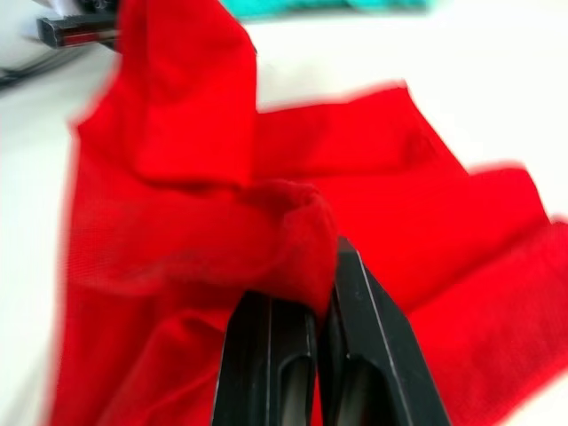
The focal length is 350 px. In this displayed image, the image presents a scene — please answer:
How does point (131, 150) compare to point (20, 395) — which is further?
point (131, 150)

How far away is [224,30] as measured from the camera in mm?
180

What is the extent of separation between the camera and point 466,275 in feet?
0.504

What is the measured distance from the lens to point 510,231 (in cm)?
16.8

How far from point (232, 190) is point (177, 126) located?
1.79 inches

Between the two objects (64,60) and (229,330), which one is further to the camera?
(64,60)

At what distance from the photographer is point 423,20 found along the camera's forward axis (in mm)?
302

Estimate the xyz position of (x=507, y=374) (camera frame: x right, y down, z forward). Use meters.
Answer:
(0.083, 0.061, 0.127)

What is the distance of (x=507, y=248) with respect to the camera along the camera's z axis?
0.163m

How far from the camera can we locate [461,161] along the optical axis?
0.626 feet

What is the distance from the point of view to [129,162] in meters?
0.192

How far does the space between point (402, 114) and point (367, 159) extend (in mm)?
44

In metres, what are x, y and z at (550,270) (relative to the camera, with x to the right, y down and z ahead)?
(0.118, 0.026, 0.152)

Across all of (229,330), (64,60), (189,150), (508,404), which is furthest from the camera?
(64,60)

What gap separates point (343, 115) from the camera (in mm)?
219

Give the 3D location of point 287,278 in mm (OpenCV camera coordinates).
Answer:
(1, 12, 63)

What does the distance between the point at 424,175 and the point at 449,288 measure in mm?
72

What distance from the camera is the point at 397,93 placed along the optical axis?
0.233m

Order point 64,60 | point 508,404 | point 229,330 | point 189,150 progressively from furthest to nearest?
1. point 64,60
2. point 189,150
3. point 508,404
4. point 229,330

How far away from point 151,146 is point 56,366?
110 mm

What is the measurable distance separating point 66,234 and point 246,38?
0.142 metres

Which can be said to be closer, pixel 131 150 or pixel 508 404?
pixel 508 404

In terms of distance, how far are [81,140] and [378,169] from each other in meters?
0.176
